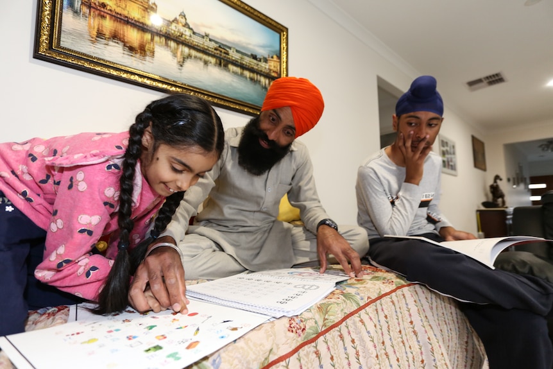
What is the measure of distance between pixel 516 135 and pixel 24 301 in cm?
658

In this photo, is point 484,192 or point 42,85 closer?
point 42,85

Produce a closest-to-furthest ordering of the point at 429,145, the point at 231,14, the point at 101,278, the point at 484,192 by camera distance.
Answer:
the point at 101,278 → the point at 429,145 → the point at 231,14 → the point at 484,192

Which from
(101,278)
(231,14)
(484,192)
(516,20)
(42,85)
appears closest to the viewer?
(101,278)

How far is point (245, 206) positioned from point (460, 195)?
4.02 metres

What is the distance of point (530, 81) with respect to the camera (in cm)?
349

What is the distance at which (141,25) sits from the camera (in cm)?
122

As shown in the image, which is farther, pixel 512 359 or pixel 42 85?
pixel 42 85

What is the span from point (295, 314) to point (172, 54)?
1207 millimetres

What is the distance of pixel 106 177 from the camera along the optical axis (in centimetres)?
60

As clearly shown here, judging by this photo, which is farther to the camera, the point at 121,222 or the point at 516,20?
the point at 516,20

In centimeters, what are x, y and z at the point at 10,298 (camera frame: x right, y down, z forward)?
(-45, 19, 52)

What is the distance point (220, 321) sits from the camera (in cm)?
51

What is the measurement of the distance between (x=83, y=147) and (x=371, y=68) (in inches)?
100

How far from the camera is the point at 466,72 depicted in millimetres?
3307

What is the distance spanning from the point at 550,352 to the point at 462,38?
8.91ft

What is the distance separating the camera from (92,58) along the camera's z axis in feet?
3.61

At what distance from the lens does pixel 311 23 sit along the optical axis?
2.08 metres

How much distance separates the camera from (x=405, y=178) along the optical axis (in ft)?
4.21

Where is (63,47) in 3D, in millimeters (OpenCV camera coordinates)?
(-724, -465, 1039)

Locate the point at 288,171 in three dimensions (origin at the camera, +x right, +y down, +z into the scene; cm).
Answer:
(5, -6, 127)

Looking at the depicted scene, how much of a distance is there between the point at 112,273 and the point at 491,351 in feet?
3.28

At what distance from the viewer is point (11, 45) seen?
37.5 inches
